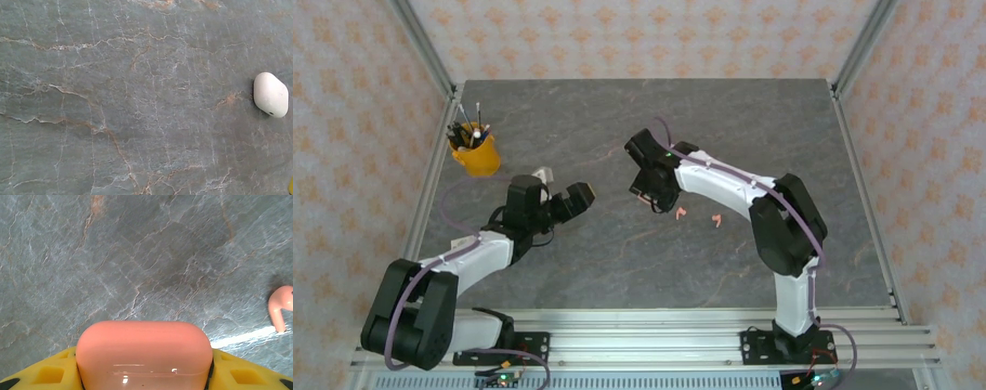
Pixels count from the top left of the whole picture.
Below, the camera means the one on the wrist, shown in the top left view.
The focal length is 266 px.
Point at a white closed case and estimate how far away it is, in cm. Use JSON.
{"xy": [271, 94], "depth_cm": 29.6}
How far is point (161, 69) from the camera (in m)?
0.212
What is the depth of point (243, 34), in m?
0.314
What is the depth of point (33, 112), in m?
0.142
